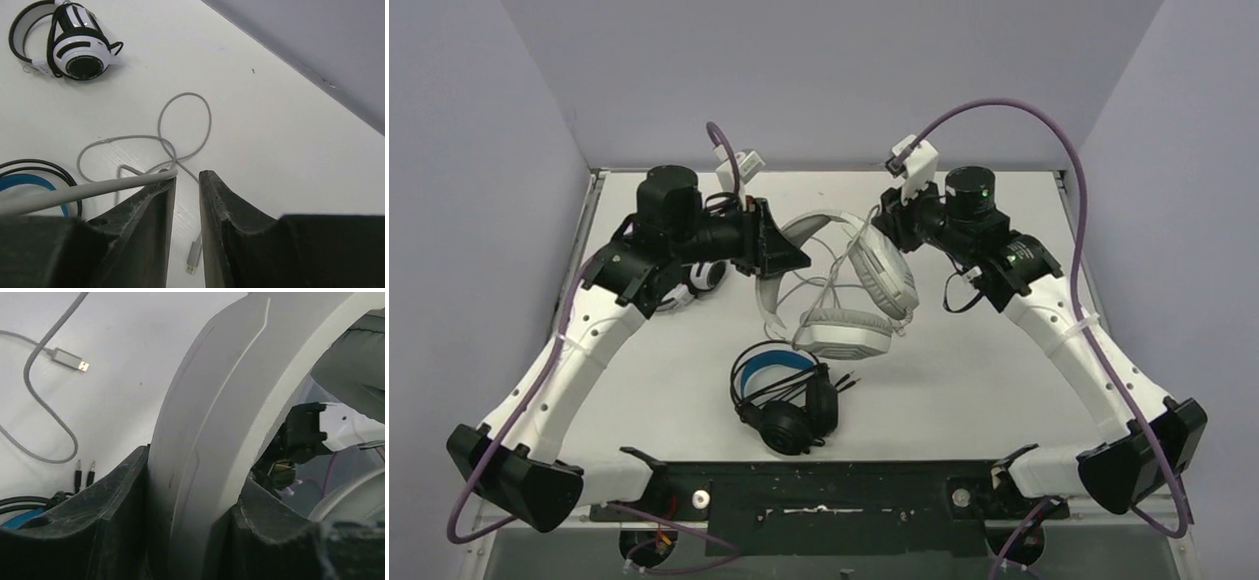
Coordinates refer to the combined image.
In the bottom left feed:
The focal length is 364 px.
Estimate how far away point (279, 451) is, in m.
0.612
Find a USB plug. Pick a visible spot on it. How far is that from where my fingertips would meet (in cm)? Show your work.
Where the fingertips would meet: at (186, 453), depth: about 14.9 cm
USB plug: at (69, 359), depth: about 48.1 cm
Ahead = object depth - fingertip depth = 48.1 - 14.9 = 33.2 cm
Right of the fingertips: about -16.7 cm
Down from the fingertips: about -8.8 cm
Distance = sqrt(ahead^2 + right^2 + down^2) = sqrt(33.2^2 + (-16.7)^2 + (-8.8)^2) = 38.2 cm
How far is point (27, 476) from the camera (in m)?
0.421
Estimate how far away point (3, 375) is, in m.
0.431
